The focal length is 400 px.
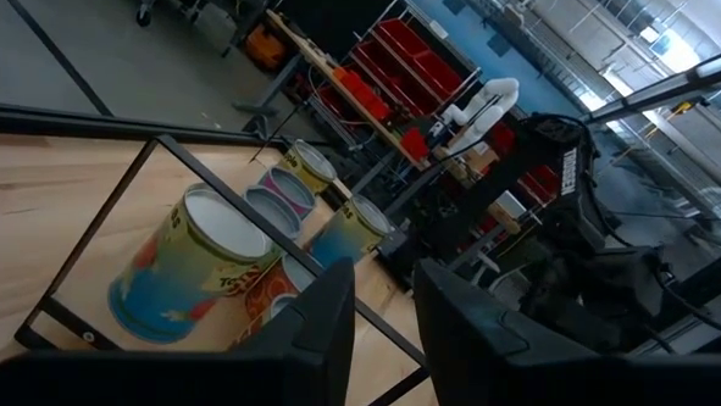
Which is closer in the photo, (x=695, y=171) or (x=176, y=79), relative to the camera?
(x=176, y=79)

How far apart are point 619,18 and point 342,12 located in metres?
2.453

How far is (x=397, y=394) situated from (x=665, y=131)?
14.425 feet

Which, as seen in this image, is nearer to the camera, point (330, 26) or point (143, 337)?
point (143, 337)

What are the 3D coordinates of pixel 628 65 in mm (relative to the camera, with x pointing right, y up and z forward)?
(2430, 1249, 3613)

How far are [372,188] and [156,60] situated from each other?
6.244 feet

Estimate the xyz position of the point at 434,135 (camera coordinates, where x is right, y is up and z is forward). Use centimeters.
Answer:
(53.7, 48.5, 288.2)

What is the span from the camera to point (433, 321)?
88 millimetres

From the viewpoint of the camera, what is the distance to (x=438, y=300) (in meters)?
0.085

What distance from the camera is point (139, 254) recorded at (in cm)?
24.1

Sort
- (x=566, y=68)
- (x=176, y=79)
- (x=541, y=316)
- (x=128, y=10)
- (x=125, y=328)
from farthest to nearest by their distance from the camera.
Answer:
(x=566, y=68) > (x=128, y=10) > (x=176, y=79) > (x=541, y=316) > (x=125, y=328)

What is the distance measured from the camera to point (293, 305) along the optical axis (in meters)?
0.075

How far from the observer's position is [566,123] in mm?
668

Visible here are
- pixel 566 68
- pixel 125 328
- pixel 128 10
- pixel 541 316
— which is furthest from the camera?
pixel 566 68

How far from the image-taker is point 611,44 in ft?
11.956

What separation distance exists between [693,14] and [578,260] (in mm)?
3708

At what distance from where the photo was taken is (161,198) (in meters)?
0.237

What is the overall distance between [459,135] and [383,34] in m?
1.531

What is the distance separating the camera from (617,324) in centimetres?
40.6

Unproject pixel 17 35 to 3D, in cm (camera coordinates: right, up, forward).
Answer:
(-171.1, 83.4, 194.4)

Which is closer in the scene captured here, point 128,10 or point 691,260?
point 128,10

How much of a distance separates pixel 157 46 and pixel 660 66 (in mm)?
4230

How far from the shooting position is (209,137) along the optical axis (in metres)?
0.640
